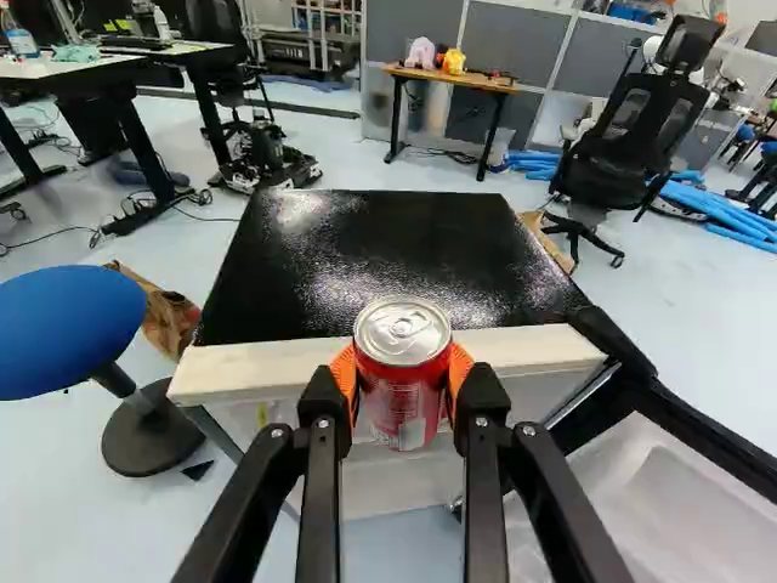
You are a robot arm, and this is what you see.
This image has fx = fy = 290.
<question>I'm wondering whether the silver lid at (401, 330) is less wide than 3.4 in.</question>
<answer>Yes</answer>
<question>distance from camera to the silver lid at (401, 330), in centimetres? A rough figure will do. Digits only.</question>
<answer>17</answer>
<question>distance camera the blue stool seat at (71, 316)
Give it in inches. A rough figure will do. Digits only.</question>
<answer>21</answer>
